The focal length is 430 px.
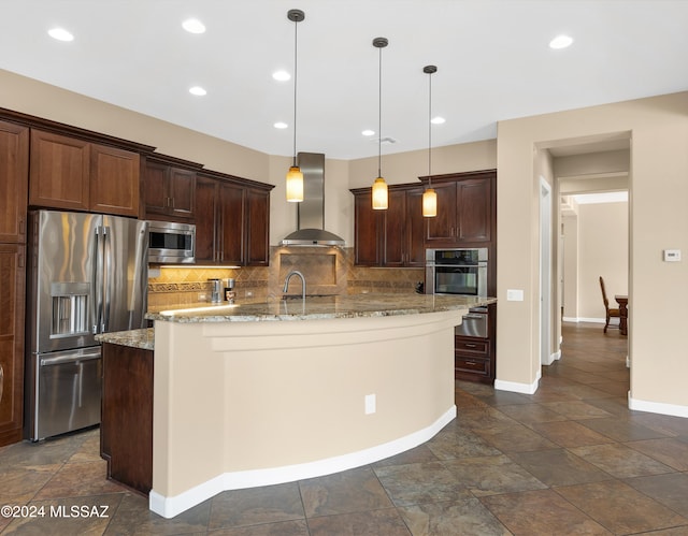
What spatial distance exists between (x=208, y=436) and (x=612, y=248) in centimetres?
1076

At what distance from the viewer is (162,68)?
11.7 feet

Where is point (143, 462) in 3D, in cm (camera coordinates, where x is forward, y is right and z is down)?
(250, -117, 114)

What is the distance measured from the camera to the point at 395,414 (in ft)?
10.2

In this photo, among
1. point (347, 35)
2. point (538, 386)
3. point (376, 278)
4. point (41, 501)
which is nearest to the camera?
point (41, 501)

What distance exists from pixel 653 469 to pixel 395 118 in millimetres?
3894

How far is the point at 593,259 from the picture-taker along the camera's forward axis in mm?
10500

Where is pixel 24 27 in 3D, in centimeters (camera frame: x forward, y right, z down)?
(293, -220, -166)

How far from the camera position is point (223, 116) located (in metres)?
4.71

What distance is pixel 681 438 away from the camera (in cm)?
345

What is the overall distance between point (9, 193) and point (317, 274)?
3.99 metres

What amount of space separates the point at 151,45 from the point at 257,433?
2890 mm

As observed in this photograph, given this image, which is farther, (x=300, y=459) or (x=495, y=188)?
(x=495, y=188)

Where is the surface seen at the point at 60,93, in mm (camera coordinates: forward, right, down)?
(3867, -2570, -1580)

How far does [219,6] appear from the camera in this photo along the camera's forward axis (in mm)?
2705

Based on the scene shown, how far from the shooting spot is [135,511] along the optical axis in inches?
93.2

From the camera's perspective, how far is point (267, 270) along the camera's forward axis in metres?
6.20

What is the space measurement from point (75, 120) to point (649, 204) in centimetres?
550

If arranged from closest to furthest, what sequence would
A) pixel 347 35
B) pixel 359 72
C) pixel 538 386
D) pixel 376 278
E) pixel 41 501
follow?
pixel 41 501 → pixel 347 35 → pixel 359 72 → pixel 538 386 → pixel 376 278

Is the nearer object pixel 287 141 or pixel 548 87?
pixel 548 87

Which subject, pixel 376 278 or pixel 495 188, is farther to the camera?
pixel 376 278

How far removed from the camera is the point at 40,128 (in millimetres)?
3381

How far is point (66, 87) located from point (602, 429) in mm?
5623
